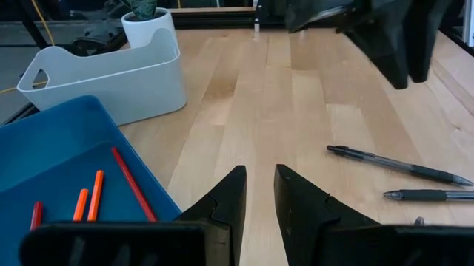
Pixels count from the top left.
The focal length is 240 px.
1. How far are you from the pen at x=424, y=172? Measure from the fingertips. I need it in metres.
The pen at x=424, y=172 is 0.233 m away.
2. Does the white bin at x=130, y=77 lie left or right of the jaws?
Left!
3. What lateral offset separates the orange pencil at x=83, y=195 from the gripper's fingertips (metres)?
Probably 0.172 m to the left.
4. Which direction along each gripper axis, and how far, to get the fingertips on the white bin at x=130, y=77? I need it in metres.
Move the gripper 0.145 m to the left, 0.022 m up and 0.205 m forward.
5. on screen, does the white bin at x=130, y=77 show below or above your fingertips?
In the picture, the white bin at x=130, y=77 is above the fingertips.
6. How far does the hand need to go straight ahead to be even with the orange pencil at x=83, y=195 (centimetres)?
11.3 cm.
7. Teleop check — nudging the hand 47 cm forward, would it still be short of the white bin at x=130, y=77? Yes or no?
no
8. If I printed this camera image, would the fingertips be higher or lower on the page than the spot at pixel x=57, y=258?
In the camera image, the fingertips appear higher than the spot at pixel x=57, y=258.
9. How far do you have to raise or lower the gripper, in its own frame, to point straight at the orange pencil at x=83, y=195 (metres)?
It's 0.087 m down.
